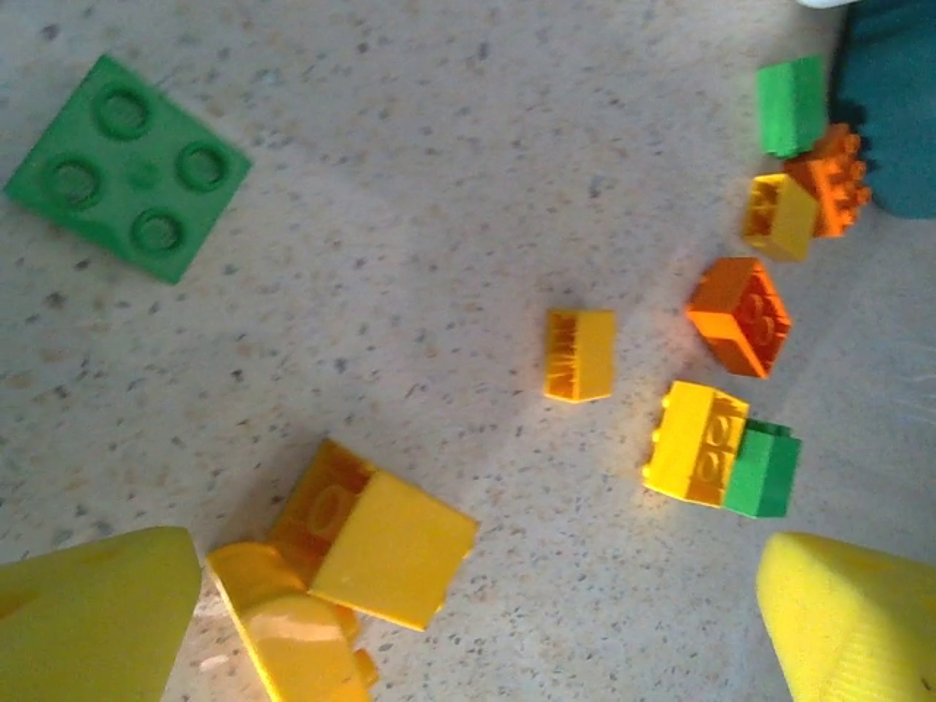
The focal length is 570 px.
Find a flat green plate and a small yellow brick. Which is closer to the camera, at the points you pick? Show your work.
Flat green plate: at (127, 165), depth: about 10.6 cm
Small yellow brick: at (579, 354), depth: about 19.4 cm
Comparison: 10.6 < 19.4
Closer to the camera: flat green plate
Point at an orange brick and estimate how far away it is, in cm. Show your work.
Location: (739, 313)
Opposite edges: (705, 342), (778, 293)
Size in pixels = sqrt((778 - 705)^2 + (342 - 293)^2) = 88 px
True size: about 4.0 cm
Depth = focal length * true size / size in pixels = 570 * 4.0 / 88 = 25.9 cm
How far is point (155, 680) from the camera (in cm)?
8.3
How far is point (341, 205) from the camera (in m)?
0.154
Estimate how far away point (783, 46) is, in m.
0.275
